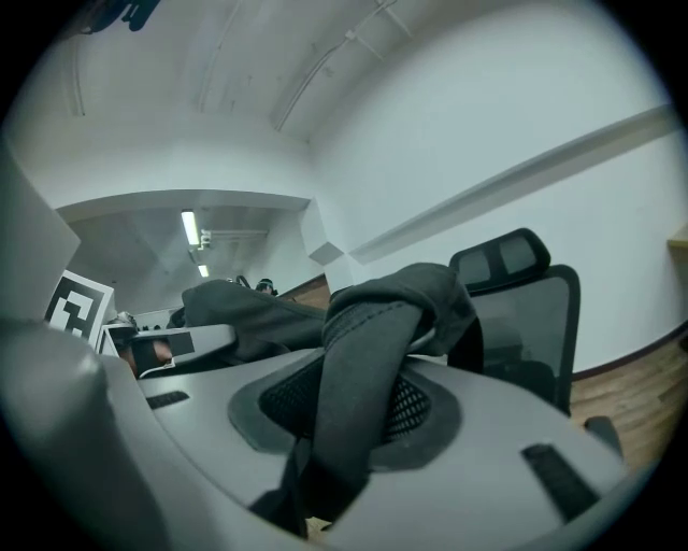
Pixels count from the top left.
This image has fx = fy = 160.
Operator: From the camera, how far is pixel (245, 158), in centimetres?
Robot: 108 cm
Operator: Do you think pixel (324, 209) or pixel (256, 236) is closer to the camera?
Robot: pixel (324, 209)
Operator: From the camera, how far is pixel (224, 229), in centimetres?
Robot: 262 cm
